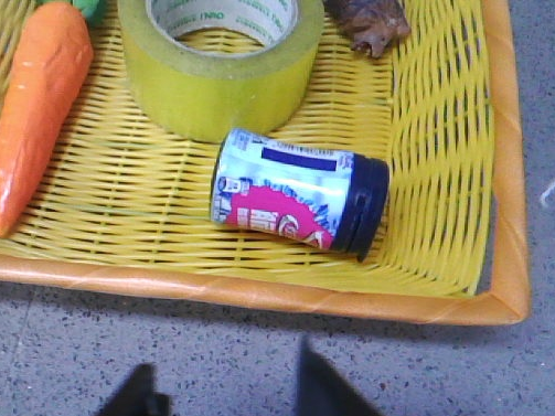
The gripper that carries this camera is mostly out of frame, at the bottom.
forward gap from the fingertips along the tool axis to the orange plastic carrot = 19.7 centimetres
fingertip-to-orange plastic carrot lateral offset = left by 10.0 centimetres
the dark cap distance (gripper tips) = 14.9 centimetres
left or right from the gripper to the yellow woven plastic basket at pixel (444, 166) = right
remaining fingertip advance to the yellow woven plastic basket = 17.0 centimetres
